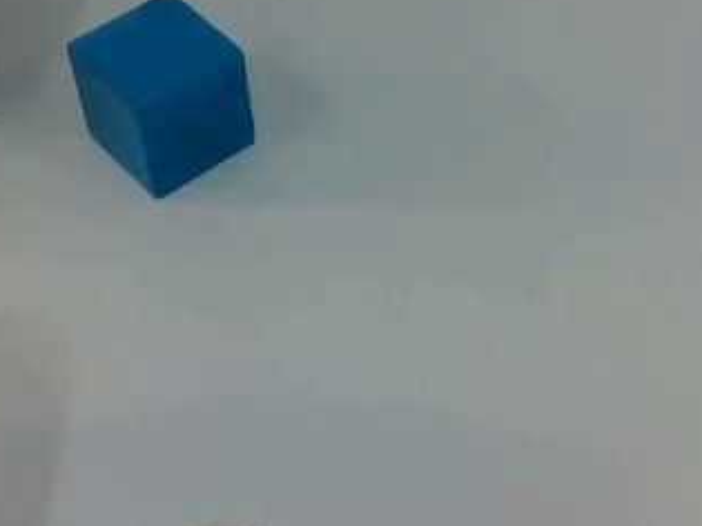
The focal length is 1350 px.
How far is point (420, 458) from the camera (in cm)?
44.5
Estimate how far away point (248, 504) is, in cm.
43.7
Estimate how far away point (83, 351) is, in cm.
48.1
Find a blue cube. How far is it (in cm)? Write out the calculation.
Position in the image: (159, 76)
Endpoints: (125, 13), (206, 169)
Size in pixels = sqrt((206 - 125)**2 + (169 - 13)**2) = 176 px
True size ~ 6.7 cm
Depth = focal length * true size / size in pixels = 1350 * 6.7 / 176 = 51.4 cm
